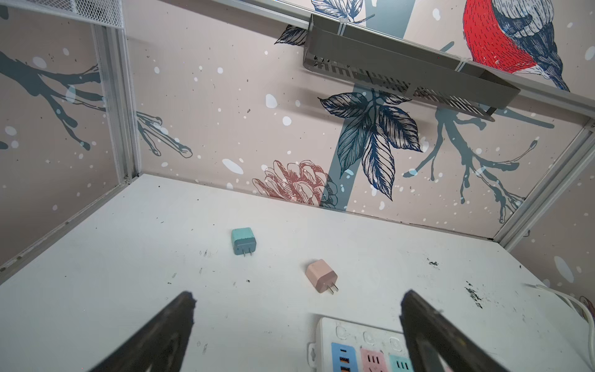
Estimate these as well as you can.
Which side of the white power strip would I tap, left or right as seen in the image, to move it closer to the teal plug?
right
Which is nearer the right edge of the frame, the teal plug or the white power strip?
the white power strip
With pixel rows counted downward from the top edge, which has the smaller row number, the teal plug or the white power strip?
the teal plug
